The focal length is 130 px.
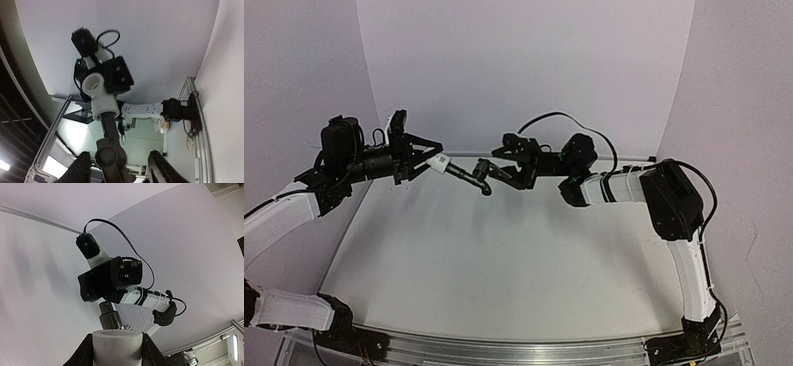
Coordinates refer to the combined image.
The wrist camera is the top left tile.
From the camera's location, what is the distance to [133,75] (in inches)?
26.63

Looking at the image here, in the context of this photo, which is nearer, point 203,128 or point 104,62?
point 104,62

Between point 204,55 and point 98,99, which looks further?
point 204,55

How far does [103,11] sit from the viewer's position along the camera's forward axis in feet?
1.549

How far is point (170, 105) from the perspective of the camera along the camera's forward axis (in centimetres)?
50.1

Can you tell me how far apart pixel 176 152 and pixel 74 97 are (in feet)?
2.476

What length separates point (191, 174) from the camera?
0.404m

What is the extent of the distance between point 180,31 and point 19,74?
187.7 cm

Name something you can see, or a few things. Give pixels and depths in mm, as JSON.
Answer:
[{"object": "black tap", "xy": [107, 131], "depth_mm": 151}]

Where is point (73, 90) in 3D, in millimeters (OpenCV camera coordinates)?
(-314, -6, 857)

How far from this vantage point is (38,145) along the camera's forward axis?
7.302 feet

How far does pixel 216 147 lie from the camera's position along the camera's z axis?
310 mm

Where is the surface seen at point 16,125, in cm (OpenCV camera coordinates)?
(-170.8, 57.0, 167.7)

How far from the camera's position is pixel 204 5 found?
0.353 metres

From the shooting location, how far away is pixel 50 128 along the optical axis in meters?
0.722

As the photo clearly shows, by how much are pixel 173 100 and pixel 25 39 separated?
0.874 metres

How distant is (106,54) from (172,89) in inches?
20.80
